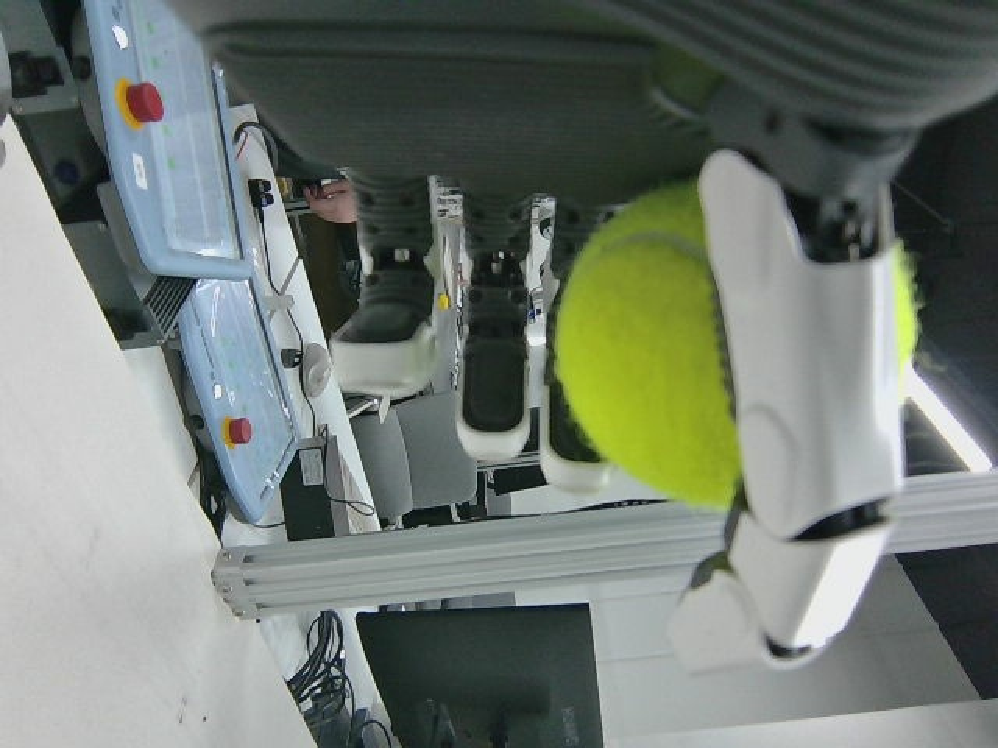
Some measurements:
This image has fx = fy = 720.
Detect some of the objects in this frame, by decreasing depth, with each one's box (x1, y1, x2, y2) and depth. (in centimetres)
- black computer monitor: [357, 605, 603, 748], 103.4 cm
- black cable bundle: [287, 611, 391, 748], 90.1 cm
- black cable bundle: [193, 438, 228, 538], 78.2 cm

